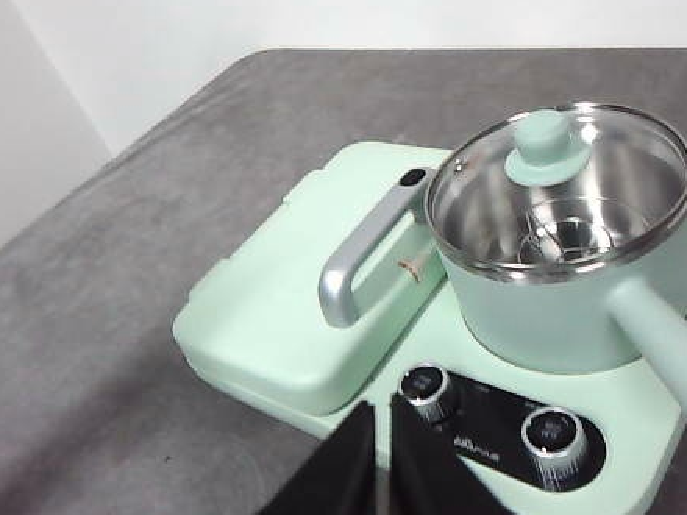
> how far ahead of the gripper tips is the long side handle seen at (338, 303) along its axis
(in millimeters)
310 mm
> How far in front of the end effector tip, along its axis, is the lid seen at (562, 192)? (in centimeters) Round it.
31 cm
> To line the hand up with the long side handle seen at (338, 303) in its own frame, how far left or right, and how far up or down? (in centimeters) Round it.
3 cm to the left, 12 cm down
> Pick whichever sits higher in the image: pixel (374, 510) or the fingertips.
the fingertips
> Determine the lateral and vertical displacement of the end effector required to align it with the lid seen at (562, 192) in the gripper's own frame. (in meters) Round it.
0.11 m to the right, 0.05 m down
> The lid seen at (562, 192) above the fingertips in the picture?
yes
